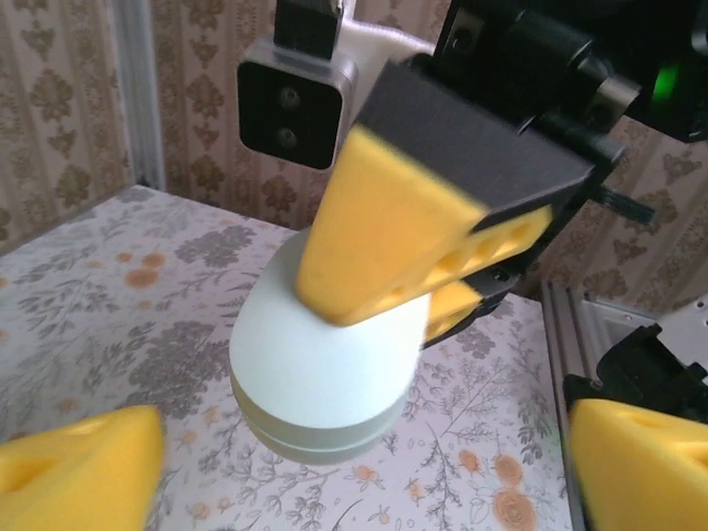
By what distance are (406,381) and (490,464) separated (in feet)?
1.289

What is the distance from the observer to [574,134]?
0.114m

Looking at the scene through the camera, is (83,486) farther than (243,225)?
No

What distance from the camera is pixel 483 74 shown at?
0.426 ft

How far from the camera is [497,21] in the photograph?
0.121 metres

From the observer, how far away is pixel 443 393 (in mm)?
483

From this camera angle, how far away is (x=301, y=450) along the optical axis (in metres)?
0.089

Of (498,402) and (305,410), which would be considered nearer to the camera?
(305,410)

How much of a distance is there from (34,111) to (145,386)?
1.386ft

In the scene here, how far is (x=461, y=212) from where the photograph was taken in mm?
85

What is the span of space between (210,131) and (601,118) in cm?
72.1

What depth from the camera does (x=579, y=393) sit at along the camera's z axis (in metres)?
0.501

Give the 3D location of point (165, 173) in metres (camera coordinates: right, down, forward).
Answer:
(-0.363, -0.175, 0.808)

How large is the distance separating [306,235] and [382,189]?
3.1 cm

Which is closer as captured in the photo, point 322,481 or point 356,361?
point 356,361

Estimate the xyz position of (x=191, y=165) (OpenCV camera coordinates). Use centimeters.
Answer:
(-30.2, -18.4, 78.3)

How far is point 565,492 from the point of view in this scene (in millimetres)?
407

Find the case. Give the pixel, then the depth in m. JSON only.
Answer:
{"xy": [321, 375], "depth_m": 0.087}

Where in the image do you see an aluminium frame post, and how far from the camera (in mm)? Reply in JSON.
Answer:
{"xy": [559, 332], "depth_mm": 607}
